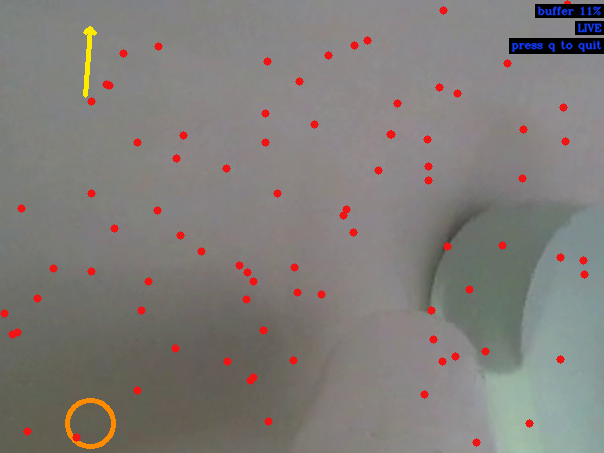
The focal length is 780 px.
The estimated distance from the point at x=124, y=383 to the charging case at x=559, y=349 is 7cm.
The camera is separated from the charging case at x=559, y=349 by 12cm.
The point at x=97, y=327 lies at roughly 10cm from the camera.
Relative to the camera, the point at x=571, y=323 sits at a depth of 12cm.
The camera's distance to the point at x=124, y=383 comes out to 10cm.
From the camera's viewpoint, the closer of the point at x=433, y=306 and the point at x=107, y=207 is the point at x=107, y=207.
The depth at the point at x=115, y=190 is 10cm.
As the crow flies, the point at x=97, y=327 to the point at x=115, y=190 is 2cm.
